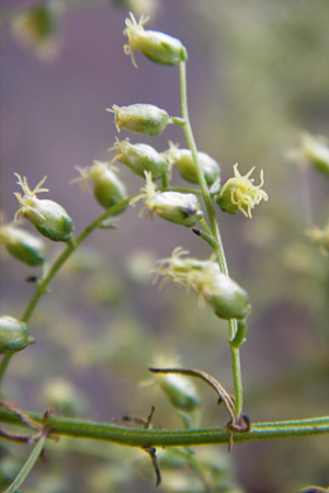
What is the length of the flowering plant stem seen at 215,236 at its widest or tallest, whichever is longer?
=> 0.9 inches
